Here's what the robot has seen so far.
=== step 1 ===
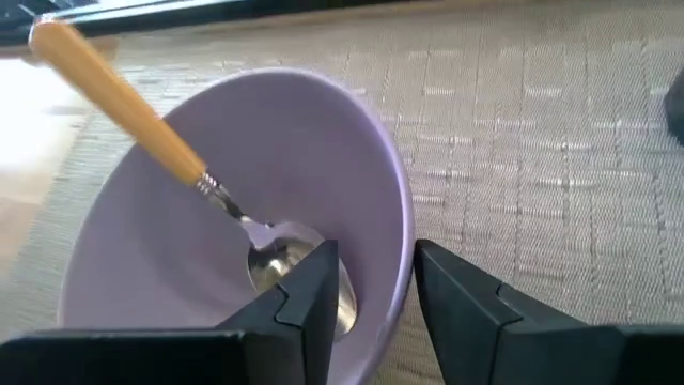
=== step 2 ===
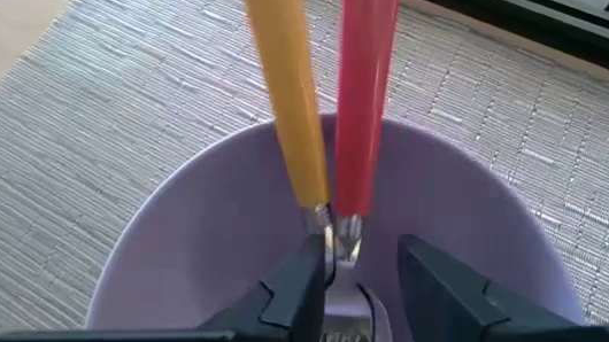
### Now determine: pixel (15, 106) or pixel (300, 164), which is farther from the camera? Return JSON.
{"estimate": "pixel (15, 106)"}

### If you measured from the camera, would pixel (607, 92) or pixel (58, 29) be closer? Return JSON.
{"estimate": "pixel (607, 92)"}

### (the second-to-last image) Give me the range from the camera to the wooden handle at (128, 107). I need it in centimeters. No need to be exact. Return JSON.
{"estimate_cm": 13}

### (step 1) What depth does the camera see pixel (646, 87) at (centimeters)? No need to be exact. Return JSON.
{"estimate_cm": 17}

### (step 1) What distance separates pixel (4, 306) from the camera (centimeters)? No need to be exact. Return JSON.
{"estimate_cm": 26}

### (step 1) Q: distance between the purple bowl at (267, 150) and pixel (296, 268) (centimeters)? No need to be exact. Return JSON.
{"estimate_cm": 9}

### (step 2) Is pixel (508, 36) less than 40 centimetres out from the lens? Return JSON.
{"estimate": true}

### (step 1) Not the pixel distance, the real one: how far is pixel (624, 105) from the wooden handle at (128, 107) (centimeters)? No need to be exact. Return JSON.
{"estimate_cm": 22}

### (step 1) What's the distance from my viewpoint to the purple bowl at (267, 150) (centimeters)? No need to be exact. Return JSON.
{"estimate_cm": 16}

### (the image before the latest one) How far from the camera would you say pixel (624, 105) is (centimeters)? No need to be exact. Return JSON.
{"estimate_cm": 17}

